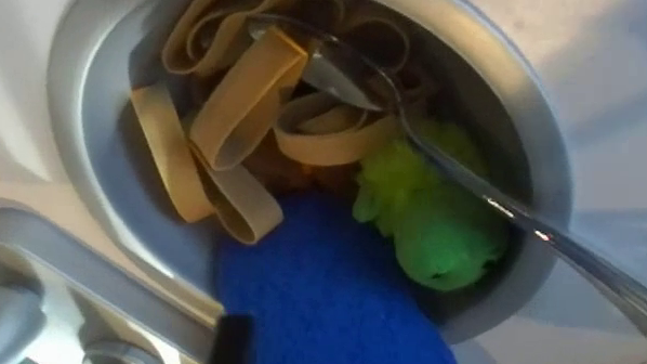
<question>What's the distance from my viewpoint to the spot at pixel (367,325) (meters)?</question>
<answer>Roughly 0.257 m</answer>
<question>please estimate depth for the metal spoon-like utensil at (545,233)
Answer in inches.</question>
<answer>Roughly 8.9 in</answer>
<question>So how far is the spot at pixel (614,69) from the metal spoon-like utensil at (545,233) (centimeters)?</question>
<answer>Roughly 5.3 cm</answer>
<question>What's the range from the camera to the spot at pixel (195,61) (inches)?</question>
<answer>Roughly 10.3 in</answer>
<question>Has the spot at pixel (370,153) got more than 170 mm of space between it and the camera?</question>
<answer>Yep</answer>
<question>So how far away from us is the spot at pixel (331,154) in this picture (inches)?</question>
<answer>Roughly 10.2 in</answer>
